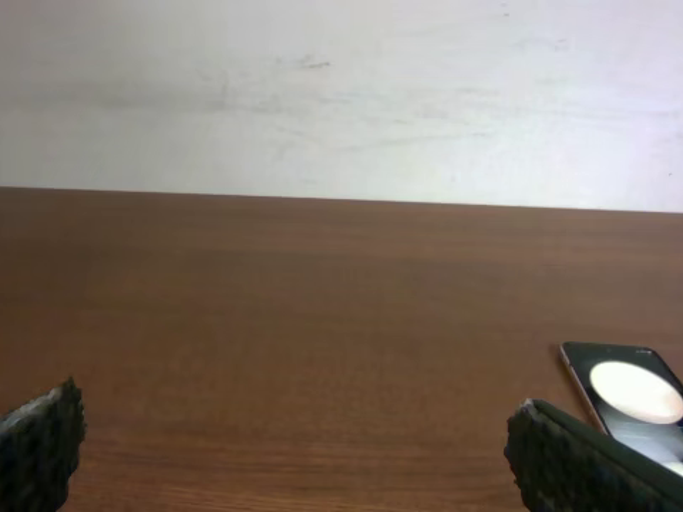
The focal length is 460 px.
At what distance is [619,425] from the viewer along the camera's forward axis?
31.2 cm

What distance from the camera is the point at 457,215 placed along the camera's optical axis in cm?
60.1

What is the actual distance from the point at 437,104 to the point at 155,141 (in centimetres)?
36.8

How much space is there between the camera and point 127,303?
1.327 ft

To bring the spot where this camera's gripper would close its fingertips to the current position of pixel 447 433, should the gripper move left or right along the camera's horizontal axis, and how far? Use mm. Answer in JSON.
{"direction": "right", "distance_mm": 76}

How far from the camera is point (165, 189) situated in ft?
2.059

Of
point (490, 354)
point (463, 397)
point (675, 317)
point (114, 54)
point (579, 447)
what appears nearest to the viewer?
point (579, 447)

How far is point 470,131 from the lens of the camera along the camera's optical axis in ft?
1.995

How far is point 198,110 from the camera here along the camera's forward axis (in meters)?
0.579

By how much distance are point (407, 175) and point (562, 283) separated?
0.821 ft

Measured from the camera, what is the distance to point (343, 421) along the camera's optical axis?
30.5cm

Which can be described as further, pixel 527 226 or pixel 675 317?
pixel 527 226

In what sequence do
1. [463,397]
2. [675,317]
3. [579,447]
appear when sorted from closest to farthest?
[579,447]
[463,397]
[675,317]

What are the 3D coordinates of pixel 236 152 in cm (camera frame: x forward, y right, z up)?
(60.8, -14.0, 13.8)

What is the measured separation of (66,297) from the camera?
16.10 inches

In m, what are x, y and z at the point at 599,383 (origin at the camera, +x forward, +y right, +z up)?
(0.342, 0.184, -0.091)

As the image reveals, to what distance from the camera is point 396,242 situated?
0.530 metres

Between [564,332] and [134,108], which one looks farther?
[134,108]

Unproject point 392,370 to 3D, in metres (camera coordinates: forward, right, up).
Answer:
(0.348, 0.037, -0.085)

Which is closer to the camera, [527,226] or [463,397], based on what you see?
[463,397]

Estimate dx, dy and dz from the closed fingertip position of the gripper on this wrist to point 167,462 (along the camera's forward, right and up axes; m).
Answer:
(0.176, -0.097, -0.091)

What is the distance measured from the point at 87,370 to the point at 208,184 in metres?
0.348

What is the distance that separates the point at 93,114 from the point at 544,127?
579 mm

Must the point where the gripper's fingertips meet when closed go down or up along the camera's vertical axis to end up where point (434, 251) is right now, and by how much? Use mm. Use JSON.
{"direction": "up", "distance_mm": 39}

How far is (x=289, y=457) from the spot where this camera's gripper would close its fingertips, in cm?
20.6

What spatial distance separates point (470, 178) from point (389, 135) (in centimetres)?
12.6

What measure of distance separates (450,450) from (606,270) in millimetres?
306
